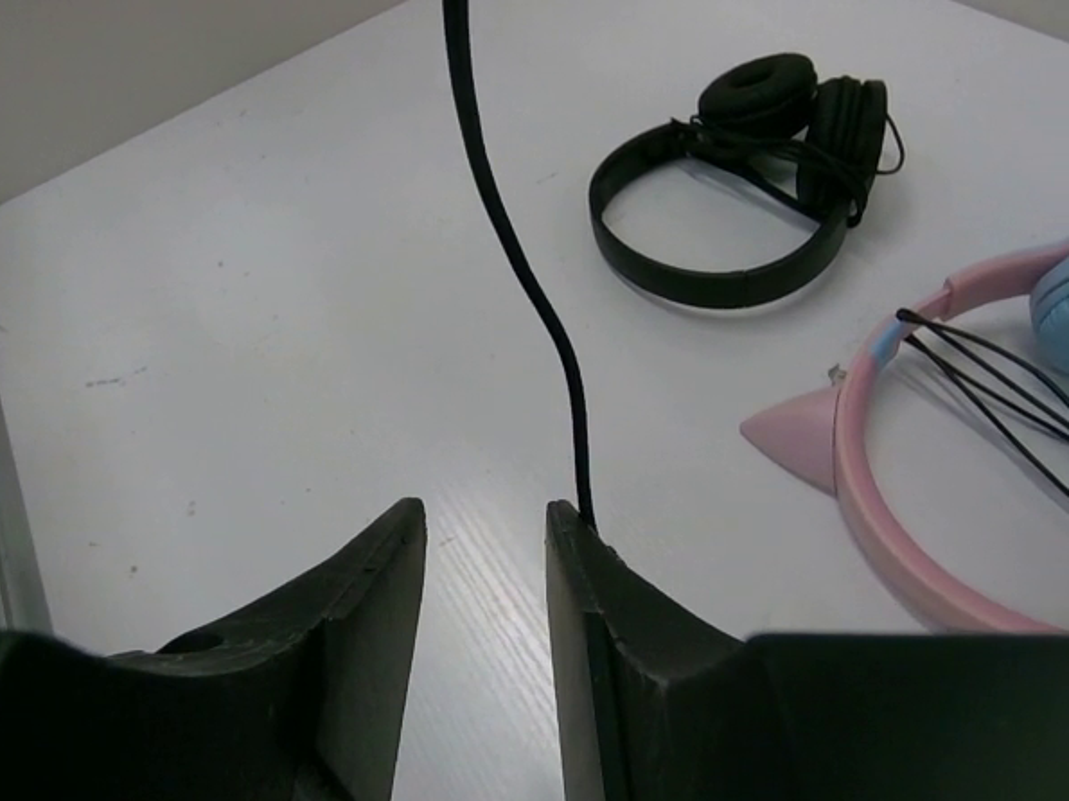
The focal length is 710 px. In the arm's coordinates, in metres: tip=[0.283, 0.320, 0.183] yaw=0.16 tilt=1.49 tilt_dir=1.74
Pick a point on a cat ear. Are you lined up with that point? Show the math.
Cat ear: pixel (791, 431)
Spot straight below the gripper: (569, 712)
Gap right in the picture ≈ 0.107 m
Gap up in the picture ≈ 0.112 m
Picture right, in the arm's axes = (cos(yaw), sin(yaw)) = (cos(0.16), sin(0.16)) = (0.987, 0.159)
Picture up, in the arm's axes = (-sin(yaw), cos(yaw)) = (-0.159, 0.987)
Move = gap right * picture right + gap up * picture up = 0.107 * (0.987, 0.159) + 0.112 * (-0.159, 0.987) = (0.088, 0.128) m
Goal = tip + move = (0.283, 0.320) + (0.088, 0.128) = (0.371, 0.448) m
Length of the move = sqrt(0.088^2 + 0.128^2) = 0.155 m
Lined up (within 0.02 m)? 0.155 >= 0.02, so no
